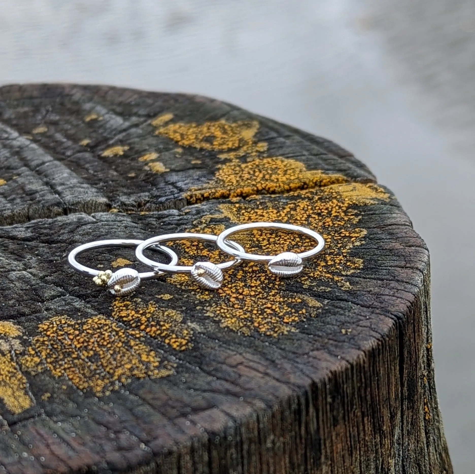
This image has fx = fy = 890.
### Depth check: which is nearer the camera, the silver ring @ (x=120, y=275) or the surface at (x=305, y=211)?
the silver ring @ (x=120, y=275)

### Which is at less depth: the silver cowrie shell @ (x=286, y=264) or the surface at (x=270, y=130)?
the silver cowrie shell @ (x=286, y=264)

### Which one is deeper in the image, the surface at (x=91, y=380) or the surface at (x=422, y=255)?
the surface at (x=422, y=255)

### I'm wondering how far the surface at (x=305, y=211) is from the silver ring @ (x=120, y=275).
50 mm

